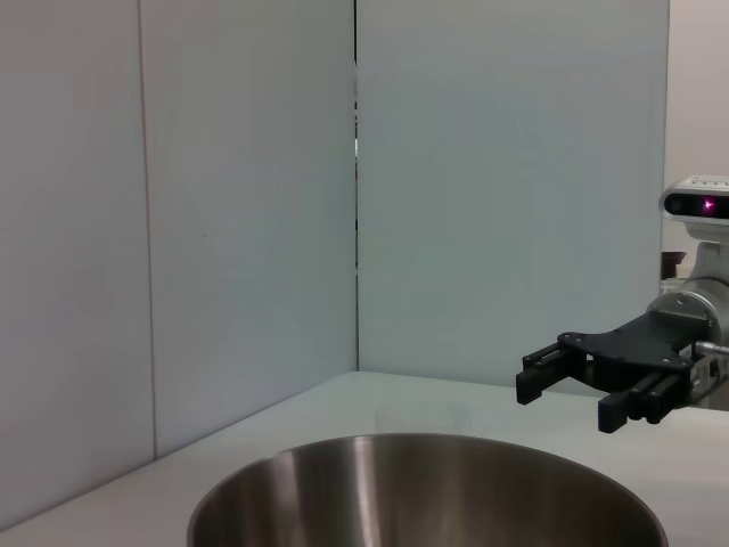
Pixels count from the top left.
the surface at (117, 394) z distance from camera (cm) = 61
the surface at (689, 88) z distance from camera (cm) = 199
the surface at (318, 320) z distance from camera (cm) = 91
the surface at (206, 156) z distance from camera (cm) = 71
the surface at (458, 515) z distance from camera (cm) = 41
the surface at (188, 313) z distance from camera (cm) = 69
